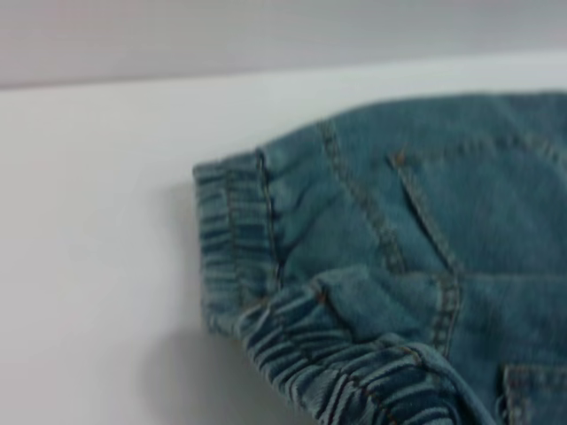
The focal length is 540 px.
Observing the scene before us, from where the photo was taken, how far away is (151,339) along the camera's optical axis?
0.27 m

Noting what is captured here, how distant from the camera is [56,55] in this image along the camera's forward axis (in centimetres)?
35.9

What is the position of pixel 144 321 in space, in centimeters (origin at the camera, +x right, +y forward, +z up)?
(-6.7, 27.6, -5.5)

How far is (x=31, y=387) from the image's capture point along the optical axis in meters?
0.25

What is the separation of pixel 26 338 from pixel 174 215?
99mm

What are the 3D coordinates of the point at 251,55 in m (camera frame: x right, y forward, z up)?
(-0.018, 0.382, 0.113)

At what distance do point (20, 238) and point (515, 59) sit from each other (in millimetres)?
366

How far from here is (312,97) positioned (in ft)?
1.23

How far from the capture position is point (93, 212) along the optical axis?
12.16 inches

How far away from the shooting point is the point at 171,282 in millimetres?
290

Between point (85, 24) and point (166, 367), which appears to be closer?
point (166, 367)

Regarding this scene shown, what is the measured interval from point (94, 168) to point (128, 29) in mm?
97

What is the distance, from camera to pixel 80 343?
26.7 centimetres

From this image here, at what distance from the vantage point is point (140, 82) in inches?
14.69

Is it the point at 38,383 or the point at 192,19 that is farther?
the point at 192,19

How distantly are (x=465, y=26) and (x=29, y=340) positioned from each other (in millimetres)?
354
